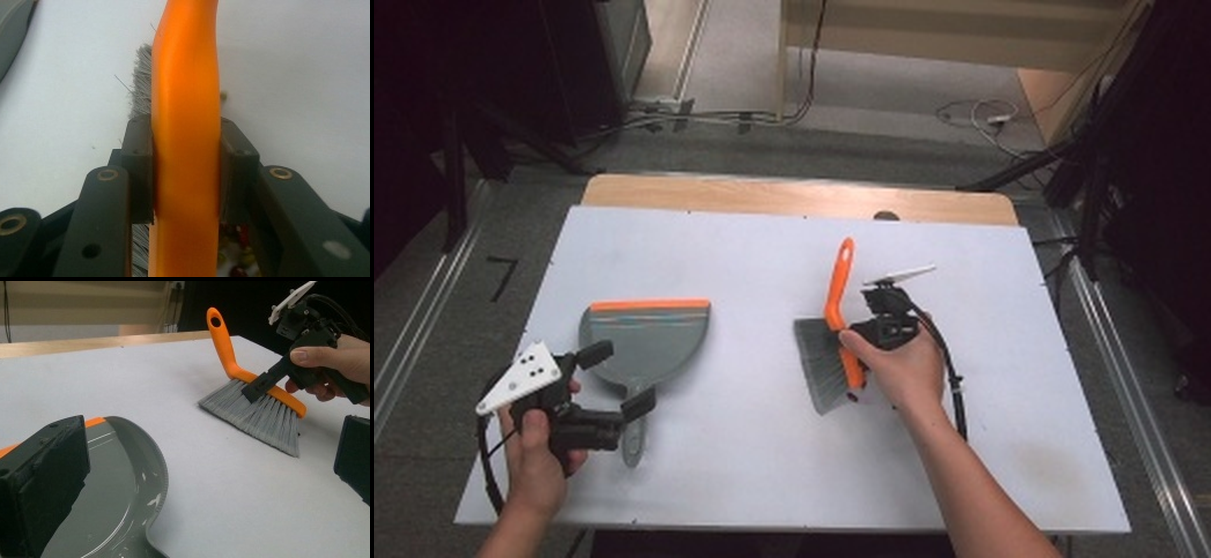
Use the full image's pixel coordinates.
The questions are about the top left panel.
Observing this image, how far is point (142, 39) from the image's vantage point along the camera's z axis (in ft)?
0.497

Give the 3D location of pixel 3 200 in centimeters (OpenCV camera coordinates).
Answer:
(-14.4, 4.9, 18.4)

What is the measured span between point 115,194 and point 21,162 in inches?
6.33

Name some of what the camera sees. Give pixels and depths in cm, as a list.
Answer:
- brush (184,143): 7.6 cm

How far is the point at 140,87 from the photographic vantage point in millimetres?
148

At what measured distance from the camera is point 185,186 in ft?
0.263

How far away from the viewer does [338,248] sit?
5.0 centimetres

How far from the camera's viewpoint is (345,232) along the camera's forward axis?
5.4 cm

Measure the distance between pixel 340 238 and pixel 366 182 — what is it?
0.063 m

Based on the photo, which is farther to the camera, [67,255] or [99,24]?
[99,24]

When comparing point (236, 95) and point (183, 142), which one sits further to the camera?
point (236, 95)

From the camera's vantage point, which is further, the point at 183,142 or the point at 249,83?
the point at 249,83

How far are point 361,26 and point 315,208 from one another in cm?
8.9

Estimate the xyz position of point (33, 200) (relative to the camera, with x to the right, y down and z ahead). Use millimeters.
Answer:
(-111, 45, 172)

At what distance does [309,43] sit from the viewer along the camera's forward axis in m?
0.116

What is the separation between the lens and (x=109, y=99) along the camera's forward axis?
15.6 centimetres

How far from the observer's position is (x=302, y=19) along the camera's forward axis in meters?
0.118

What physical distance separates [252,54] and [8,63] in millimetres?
198
